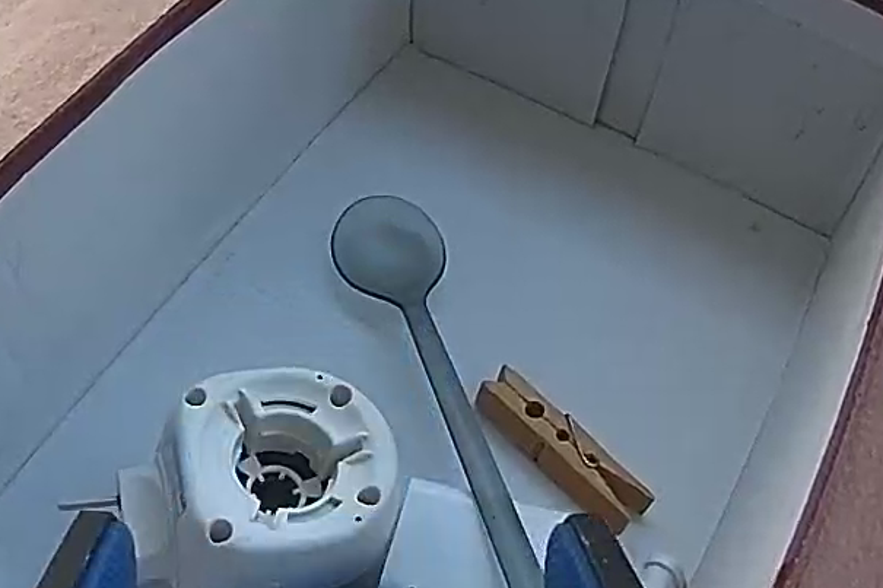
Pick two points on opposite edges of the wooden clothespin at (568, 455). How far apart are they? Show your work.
True size ~ 5.7 cm
Opposite edges: (489, 381), (634, 517)
Size in the image = sqrt((634 - 489)**2 + (517 - 381)**2) = 199 px
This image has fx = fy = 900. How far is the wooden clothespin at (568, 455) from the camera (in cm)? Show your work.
Distance = focal length * true size / size in the image = 900 * 5.7 / 199 = 25.8 cm
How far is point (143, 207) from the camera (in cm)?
25.0
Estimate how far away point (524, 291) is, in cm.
28.9
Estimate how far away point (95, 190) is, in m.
0.225
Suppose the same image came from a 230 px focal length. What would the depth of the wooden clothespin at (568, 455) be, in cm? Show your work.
Distance = focal length * true size / size in the image = 230 * 5.7 / 199 = 6.6 cm
